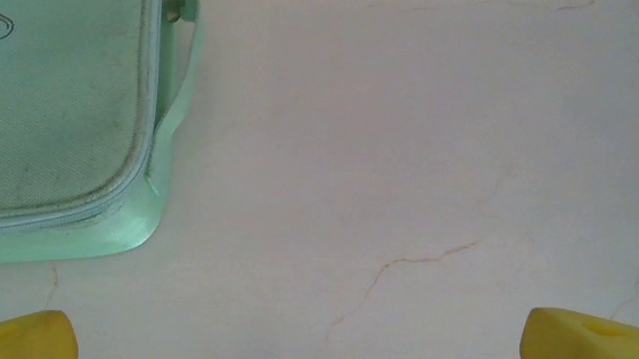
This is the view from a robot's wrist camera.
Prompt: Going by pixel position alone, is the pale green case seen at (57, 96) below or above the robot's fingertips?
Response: above

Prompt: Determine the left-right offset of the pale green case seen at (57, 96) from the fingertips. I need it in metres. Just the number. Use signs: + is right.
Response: -0.129

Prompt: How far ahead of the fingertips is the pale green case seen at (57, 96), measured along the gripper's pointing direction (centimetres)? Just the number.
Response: 16.5

